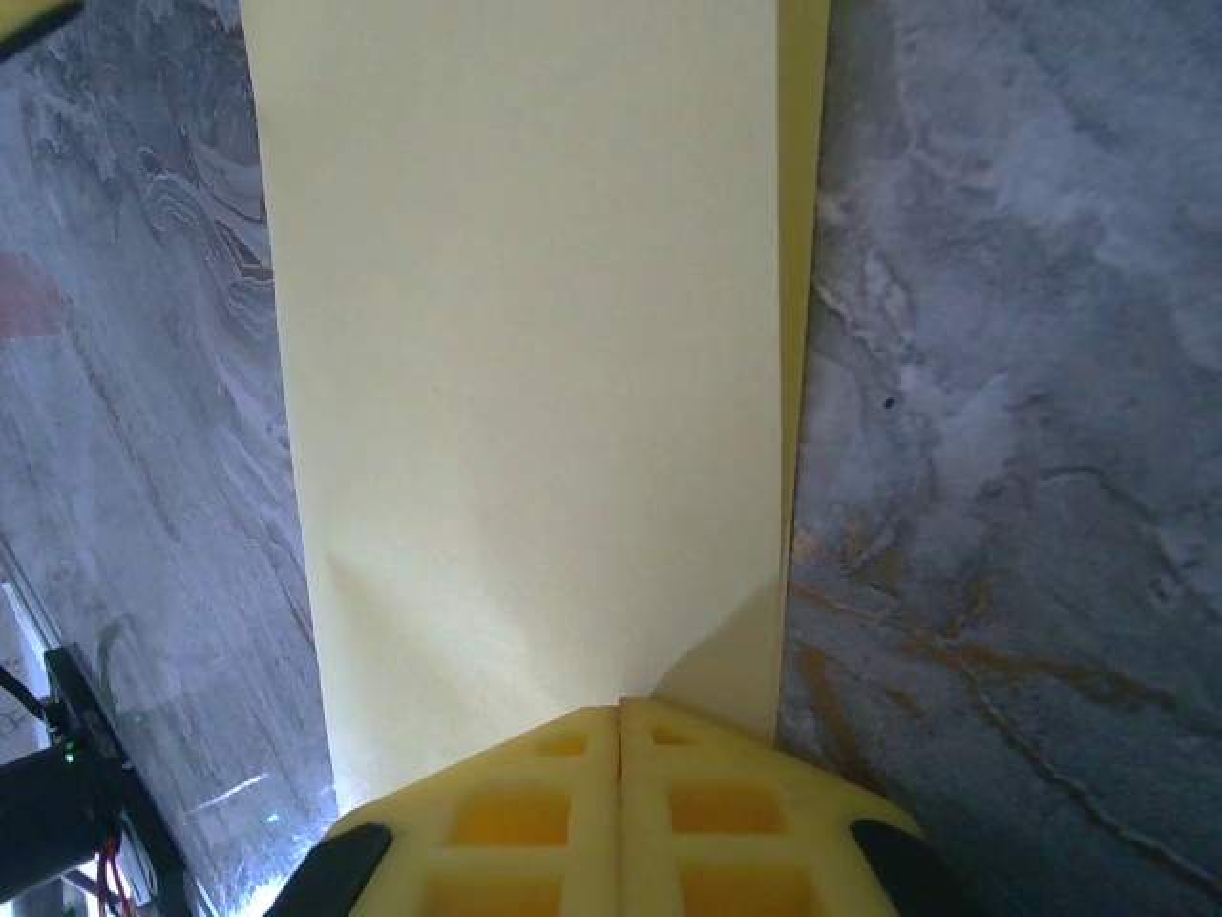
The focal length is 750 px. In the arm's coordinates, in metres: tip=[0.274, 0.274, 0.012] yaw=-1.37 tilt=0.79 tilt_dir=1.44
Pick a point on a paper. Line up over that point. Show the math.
Paper: at (524, 191)
Where the gripper would land: (631, 735)
Offset right in the image ~ -0.013 m
Offset up in the image ~ 0.066 m
Image right, in the arm's axes = (cos(yaw), sin(yaw)) = (cos(-1.37), sin(-1.37)) = (0.199, -0.980)
Image up, in the arm's axes = (-sin(yaw), cos(yaw)) = (0.980, 0.199)
Move = offset right * image right + offset up * image up = -0.013 * (0.199, -0.980) + 0.066 * (0.980, 0.199) = (0.062, 0.026) m
Target = tip + move = (0.274, 0.274) + (0.062, 0.026) = (0.336, 0.300) m
Length of the move = sqrt(0.062**2 + 0.026**2) = 0.067 m
Already lined up (within 0.02 m)? 0.067 >= 0.02, so no
